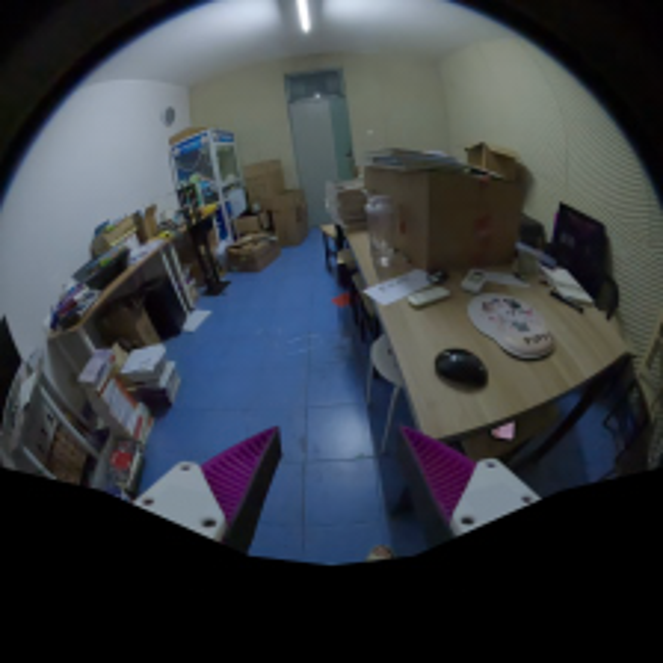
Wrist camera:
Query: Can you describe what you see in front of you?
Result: I see a cluttered room with a wooden table on the right holding a large cardboard box and other items, crowded shelves and stacks of things on the left, and a door at the far end.
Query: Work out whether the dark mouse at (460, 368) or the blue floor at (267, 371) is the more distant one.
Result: the blue floor
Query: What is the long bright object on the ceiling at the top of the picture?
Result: It is a tube light that is switched on.
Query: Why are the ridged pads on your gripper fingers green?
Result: The ridged pads on my gripper fingers aren't green; they are purple.
